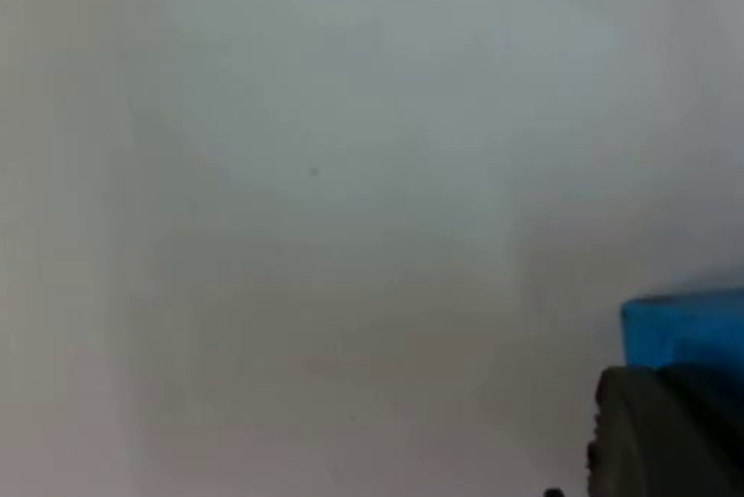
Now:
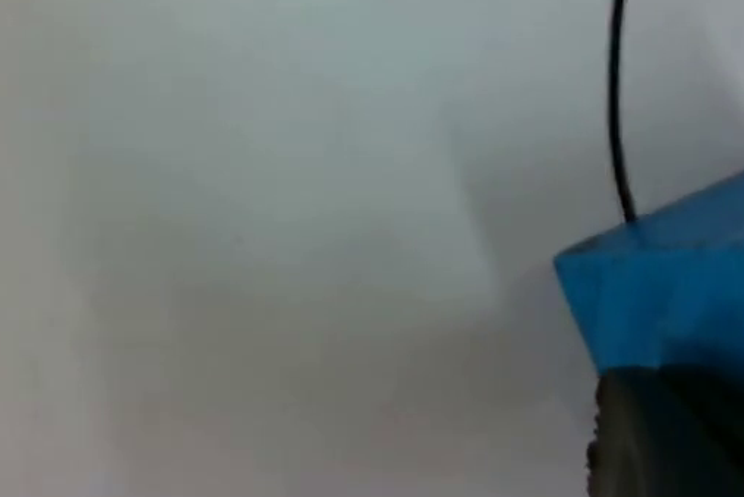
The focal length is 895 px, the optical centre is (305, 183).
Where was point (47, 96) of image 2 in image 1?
[622, 95]
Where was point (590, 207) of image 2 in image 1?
out of view
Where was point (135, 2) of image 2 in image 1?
[700, 14]
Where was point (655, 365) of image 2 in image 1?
on the gripper
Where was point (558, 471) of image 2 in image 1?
out of view
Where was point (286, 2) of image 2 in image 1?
out of view
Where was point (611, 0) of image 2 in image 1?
out of view
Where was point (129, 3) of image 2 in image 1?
[695, 15]
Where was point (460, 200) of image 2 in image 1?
out of view
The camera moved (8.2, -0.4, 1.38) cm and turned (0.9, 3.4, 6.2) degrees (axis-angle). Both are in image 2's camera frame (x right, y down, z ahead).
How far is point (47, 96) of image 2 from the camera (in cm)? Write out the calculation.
Match in image 1: (622, 95)
Lens distortion: small
With the camera's turn undone = (622, 95) rotated by (-0.9, -3.4, -6.2) degrees = (553, 80)
Disparity in x = 553 - 47 = 506 px
Pixels from centre = 553 - 305 = 248 px
Depth = (focal length × move right - pixels from centre × move ahead) / disparity = (895 × 8.2 - 248 × 1.38) / 506 = (7339 - 342.24) / 506 = 6996.76 / 506 = 13.8 cm
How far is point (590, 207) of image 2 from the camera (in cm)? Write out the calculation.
Match in image 1: out of view, so can't triangulate
Depth by eye ≈ 15.8 cm
